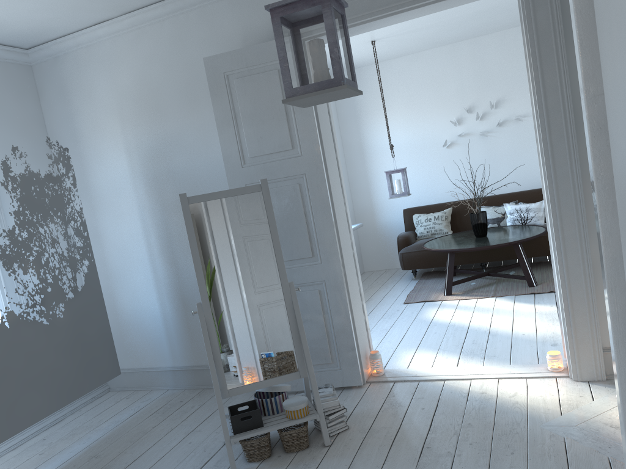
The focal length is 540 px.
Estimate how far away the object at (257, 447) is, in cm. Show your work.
Opposite edges: (239, 442), (270, 433)
Actual size ≈ 18.0 cm
Size in pixels = √((270 − 239)² + (442 − 433)²) = 32 px
Depth = focal length × actual size / size in pixels = 540 × 18.0 / 32 = 303.8 cm
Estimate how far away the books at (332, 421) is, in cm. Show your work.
Opposite edges: (314, 424), (346, 417)
Actual size ≈ 19.3 cm
Size in pixels = √((346 − 314)² + (424 − 417)²) = 33 px
Depth = focal length × actual size / size in pixels = 540 × 19.3 / 33 = 315.8 cm
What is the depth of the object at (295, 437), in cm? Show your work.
Opposite edges: (279, 439), (308, 430)
Actual size ≈ 16.7 cm
Size in pixels = √((308 − 279)² + (439 − 430)²) = 30 px
Depth = focal length × actual size / size in pixels = 540 × 16.7 / 30 = 300.6 cm
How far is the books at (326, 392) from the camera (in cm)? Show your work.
Opposite edges: (325, 384), (331, 401)
Actual size ≈ 10.1 cm
Size in pixels = √((331 − 325)² + (401 − 384)²) = 18 px
Depth = focal length × actual size / size in pixels = 540 × 10.1 / 18 = 303.0 cm
